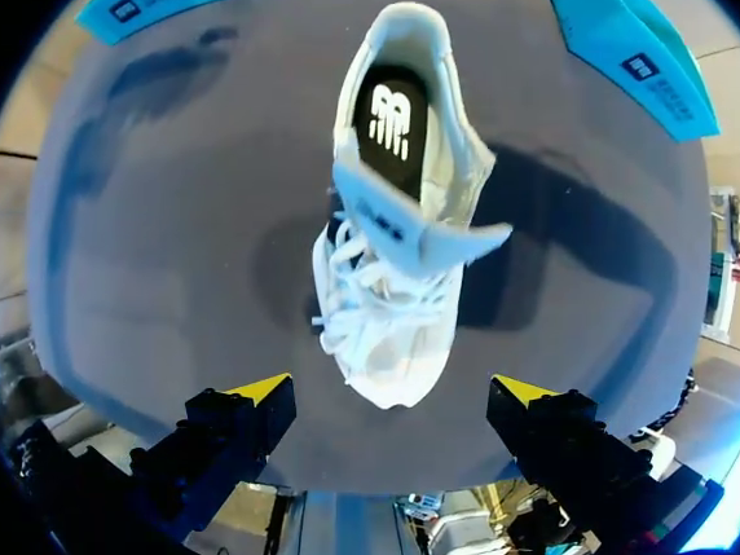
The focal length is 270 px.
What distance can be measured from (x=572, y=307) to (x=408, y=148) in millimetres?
251

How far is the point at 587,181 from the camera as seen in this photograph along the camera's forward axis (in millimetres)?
231

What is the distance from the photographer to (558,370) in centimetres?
25.8

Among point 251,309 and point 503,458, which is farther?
point 503,458

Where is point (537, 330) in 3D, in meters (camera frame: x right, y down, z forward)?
(0.179, 0.057, 0.249)

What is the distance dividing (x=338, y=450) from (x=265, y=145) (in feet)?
1.04

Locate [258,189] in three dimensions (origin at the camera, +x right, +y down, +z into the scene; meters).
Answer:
(-0.100, -0.078, 0.219)

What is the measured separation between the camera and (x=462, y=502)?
1060mm

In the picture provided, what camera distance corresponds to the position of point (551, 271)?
0.24 metres

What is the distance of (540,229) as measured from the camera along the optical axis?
23.6 centimetres

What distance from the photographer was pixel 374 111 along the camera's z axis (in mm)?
175

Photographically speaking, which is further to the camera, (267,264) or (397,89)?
(267,264)

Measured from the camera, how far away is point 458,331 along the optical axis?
244mm

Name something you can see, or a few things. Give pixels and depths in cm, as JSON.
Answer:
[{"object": "black insole", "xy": [393, 120], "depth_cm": 17.7}]

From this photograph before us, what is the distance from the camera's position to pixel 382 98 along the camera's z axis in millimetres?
173

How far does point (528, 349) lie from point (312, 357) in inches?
8.82

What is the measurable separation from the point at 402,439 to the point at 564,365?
0.21 metres

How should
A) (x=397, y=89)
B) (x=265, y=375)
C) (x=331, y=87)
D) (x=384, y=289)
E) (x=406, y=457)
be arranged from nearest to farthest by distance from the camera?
(x=384, y=289) → (x=397, y=89) → (x=331, y=87) → (x=265, y=375) → (x=406, y=457)
